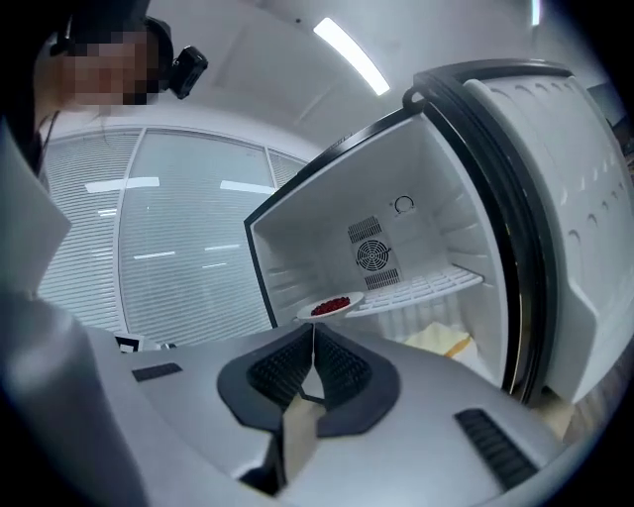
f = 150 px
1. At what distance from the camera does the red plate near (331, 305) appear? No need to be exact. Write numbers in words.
Three hundred twelve millimetres
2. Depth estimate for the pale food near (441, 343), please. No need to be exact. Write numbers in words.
Two hundred twenty-four millimetres
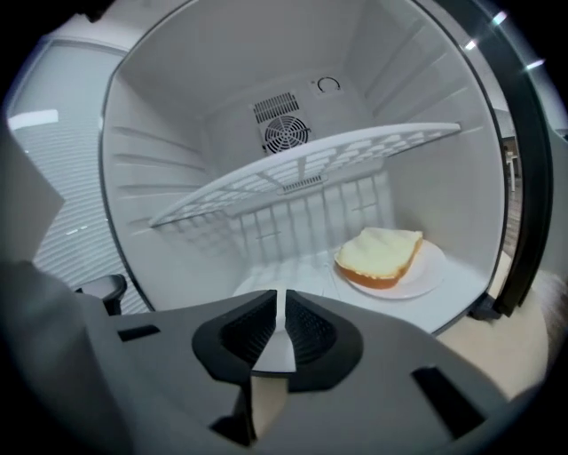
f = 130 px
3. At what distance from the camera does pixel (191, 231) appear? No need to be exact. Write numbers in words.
One hundred eighty millimetres
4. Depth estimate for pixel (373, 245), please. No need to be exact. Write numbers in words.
One hundred eighty-three millimetres
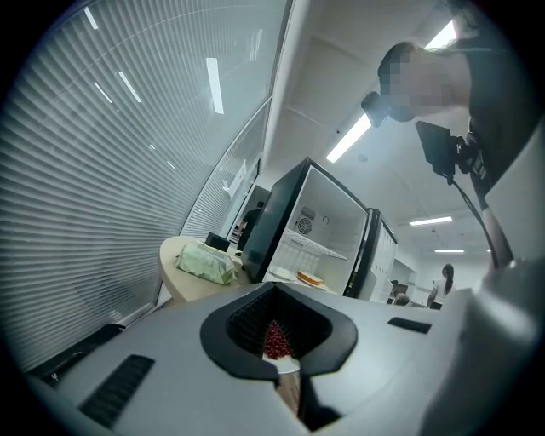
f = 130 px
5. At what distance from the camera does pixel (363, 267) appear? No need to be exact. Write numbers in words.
Four hundred sixty-three millimetres
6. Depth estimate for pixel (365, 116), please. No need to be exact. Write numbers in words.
One thousand two hundred twenty-six millimetres
